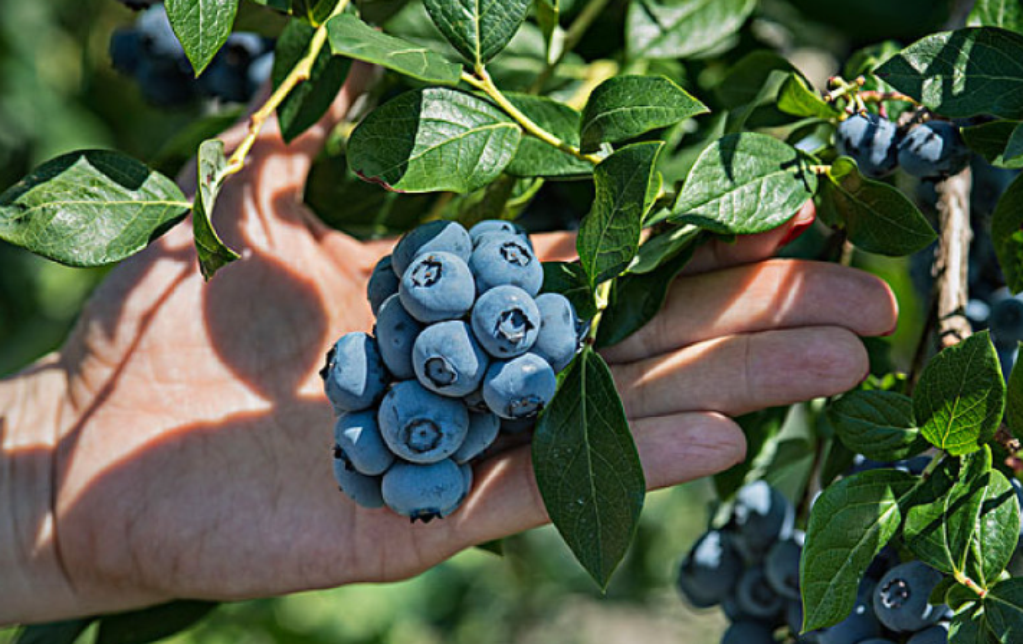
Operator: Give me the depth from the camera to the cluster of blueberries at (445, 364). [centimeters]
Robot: 31.0cm
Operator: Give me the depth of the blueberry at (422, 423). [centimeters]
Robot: 31.7cm
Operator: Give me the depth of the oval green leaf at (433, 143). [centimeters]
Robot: 31.4cm
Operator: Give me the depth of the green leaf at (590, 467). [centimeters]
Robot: 32.4cm
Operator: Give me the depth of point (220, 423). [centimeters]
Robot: 43.3cm
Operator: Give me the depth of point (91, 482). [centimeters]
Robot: 44.0cm
